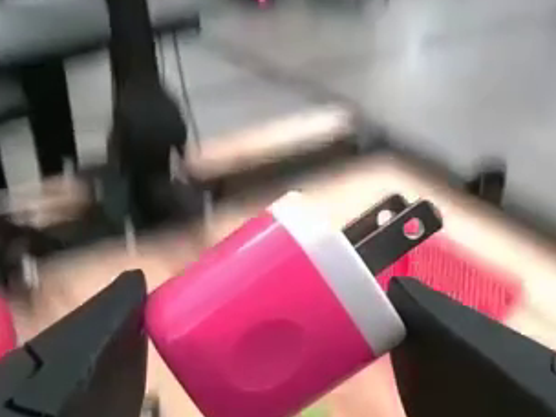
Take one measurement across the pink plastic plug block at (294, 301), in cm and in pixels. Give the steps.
True span: about 5.3 cm
Opposite edges: (179, 383), (431, 205)
Span in the image = sqrt((431 - 179)^2 + (383 - 205)^2) = 309 px
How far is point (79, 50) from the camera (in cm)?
102.4
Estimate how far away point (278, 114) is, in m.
3.342
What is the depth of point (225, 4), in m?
5.486
